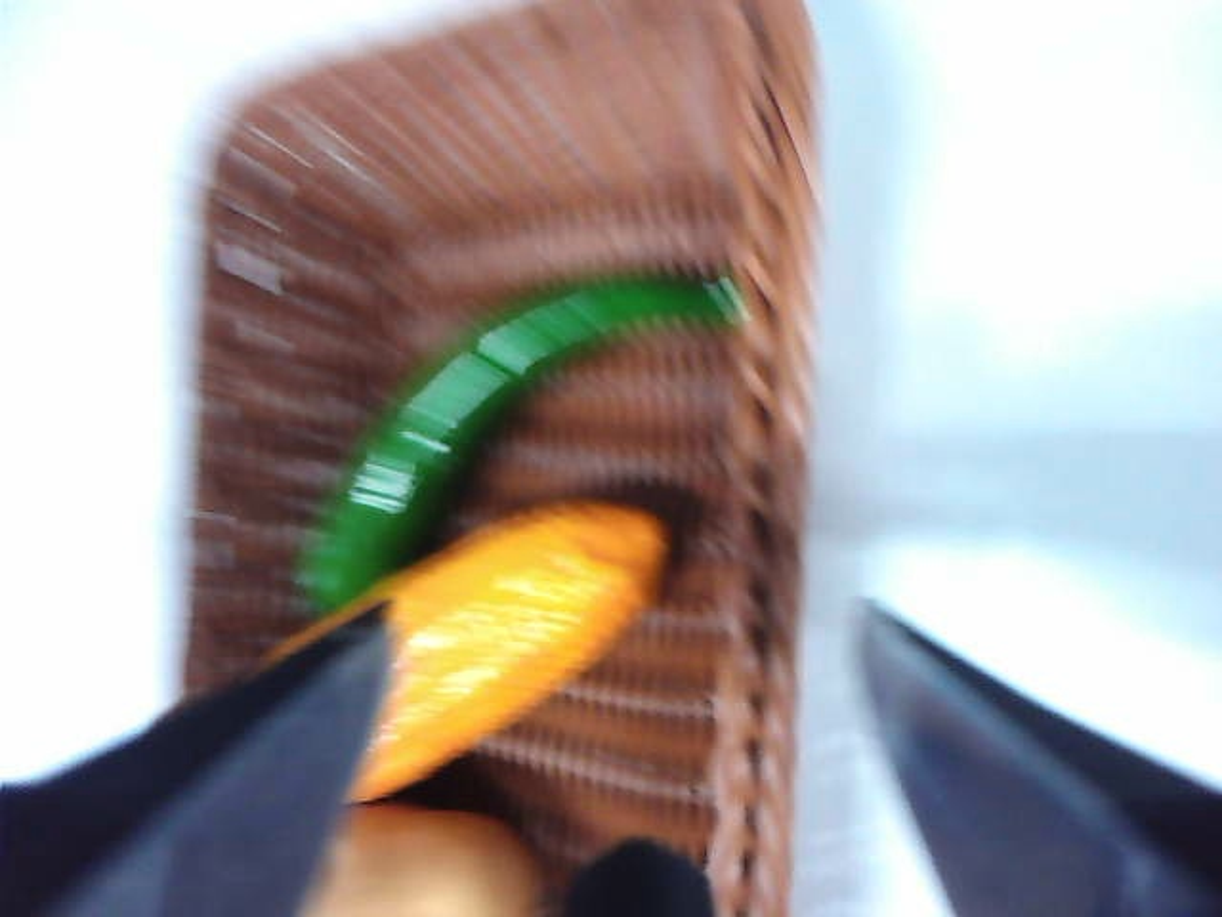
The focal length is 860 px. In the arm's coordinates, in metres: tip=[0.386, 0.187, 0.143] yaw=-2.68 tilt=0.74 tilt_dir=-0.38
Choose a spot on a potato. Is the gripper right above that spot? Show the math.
Potato: pixel (430, 866)
Where the gripper would land: (633, 662)
Error right in the image ≈ 0.026 m, after correcting for the viewing angle (in raw pixels, the point is left of the landing spot)
Error up in the image ≈ -0.006 m
Image right, in the arm's axes = (cos(yaw), sin(yaw)) = (cos(-2.68), sin(-2.68)) = (-0.895, -0.445)
Image up, in the arm's axes = (-sin(yaw), cos(yaw)) = (0.445, -0.895)
Move = error right * image right + error up * image up = 0.026 * (-0.895, -0.445) + (-0.006) * (0.445, -0.895) = (-0.026, -0.006) m
Goal = tip + move = (0.386, 0.187) + (-0.026, -0.006) = (0.360, 0.181) m
Distance to move = sqrt((-0.026)^2 + (-0.006)^2) = 0.027 m
Lined up (within 0.02 m)? 0.027 >= 0.02, so no
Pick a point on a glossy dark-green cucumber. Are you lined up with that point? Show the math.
Glossy dark-green cucumber: pixel (480, 409)
Where the gripper would land: (633, 662)
Error right in the image ≈ -0.087 m
Error up in the image ≈ 0.058 m
Image right, in the arm's axes = (cos(yaw), sin(yaw)) = (cos(-2.68), sin(-2.68)) = (-0.895, -0.445)
Image up, in the arm's axes = (-sin(yaw), cos(yaw)) = (0.445, -0.895)
Move = error right * image right + error up * image up = -0.087 * (-0.895, -0.445) + 0.058 * (0.445, -0.895) = (0.104, -0.013) m
Goal = tip + move = (0.386, 0.187) + (0.104, -0.013) = (0.490, 0.174) m
Distance to move = sqrt(0.104^2 + (-0.013)^2) = 0.105 m
Lined up (within 0.02 m)? 0.105 >= 0.02, so no
